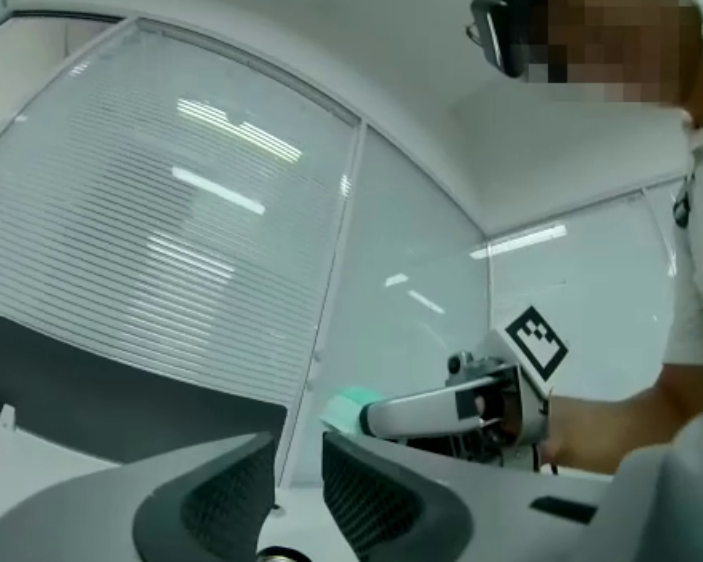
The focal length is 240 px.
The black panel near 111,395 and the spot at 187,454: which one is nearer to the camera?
The spot at 187,454

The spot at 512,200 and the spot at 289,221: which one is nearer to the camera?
The spot at 289,221

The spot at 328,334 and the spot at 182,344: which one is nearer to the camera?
The spot at 182,344

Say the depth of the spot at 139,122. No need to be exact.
546mm

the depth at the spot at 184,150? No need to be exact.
628mm

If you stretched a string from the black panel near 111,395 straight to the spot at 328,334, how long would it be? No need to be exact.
653mm

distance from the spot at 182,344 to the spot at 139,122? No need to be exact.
753mm

